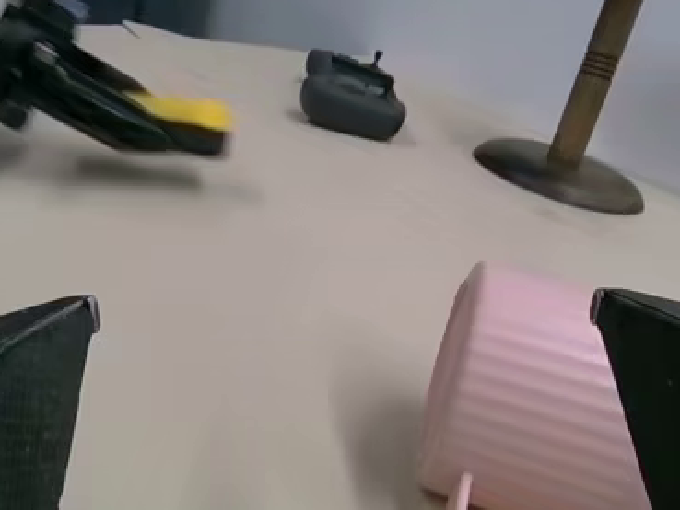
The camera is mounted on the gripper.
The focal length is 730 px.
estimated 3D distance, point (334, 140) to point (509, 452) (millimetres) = 456
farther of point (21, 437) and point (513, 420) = point (513, 420)
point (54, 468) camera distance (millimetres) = 84
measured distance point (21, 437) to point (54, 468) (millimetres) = 12
